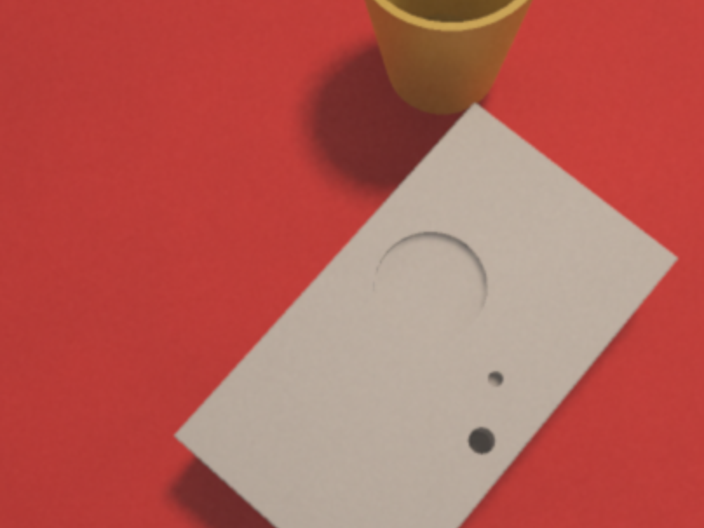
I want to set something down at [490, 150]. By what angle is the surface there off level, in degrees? Around 0°.
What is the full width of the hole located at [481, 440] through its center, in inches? Around 0.4 inches.
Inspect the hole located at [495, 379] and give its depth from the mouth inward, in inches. Around 0.2 inches.
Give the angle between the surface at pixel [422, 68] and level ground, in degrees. Around 82°.
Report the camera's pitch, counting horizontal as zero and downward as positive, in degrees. Around 72°.
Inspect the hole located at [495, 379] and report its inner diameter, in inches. Around 0.2 inches.
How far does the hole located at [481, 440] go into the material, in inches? Around 0.7 inches.
